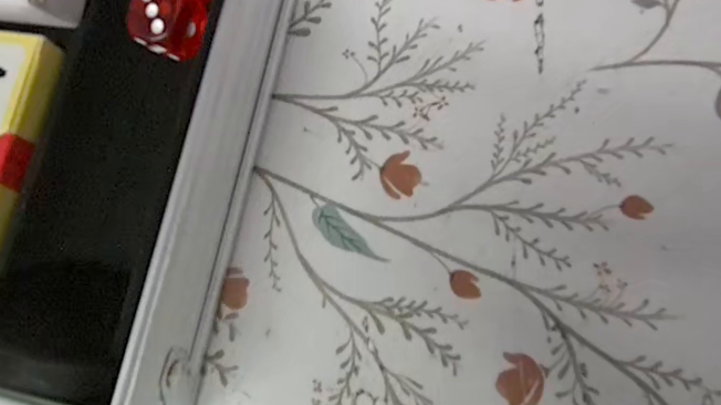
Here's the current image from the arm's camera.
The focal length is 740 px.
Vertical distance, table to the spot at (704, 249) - 0.000 m
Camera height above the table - 0.183 m
